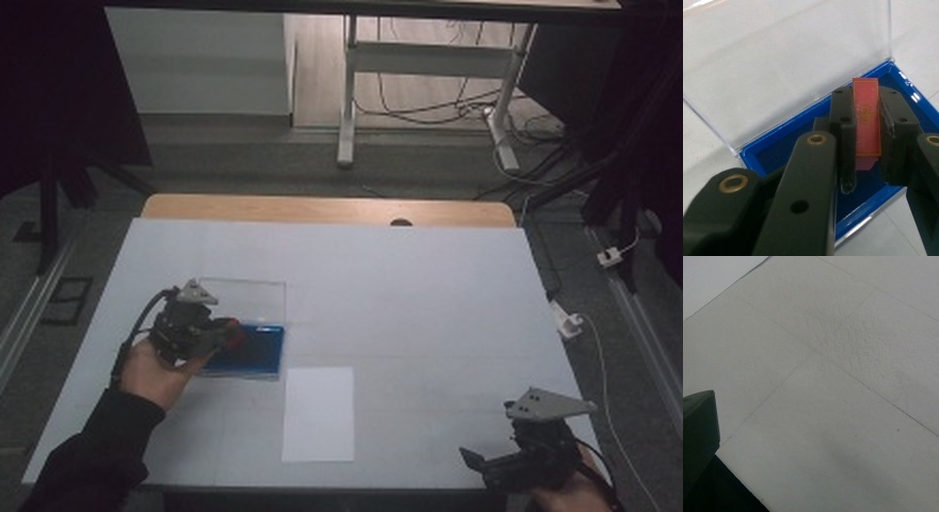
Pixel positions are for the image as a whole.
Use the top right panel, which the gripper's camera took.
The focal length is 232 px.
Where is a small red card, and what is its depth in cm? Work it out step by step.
Position in the image: (866, 114)
Edges: (865, 77), (868, 168)
Size in the image = √((868 - 865)² + (168 - 77)²) = 91 px
Real size ≈ 4.4 cm
Distance from the camera = focal length · real size / size in the image = 232 · 4.4 / 91 = 11.2 cm
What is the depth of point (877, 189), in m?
0.148
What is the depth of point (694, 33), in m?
0.201
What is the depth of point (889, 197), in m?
0.147
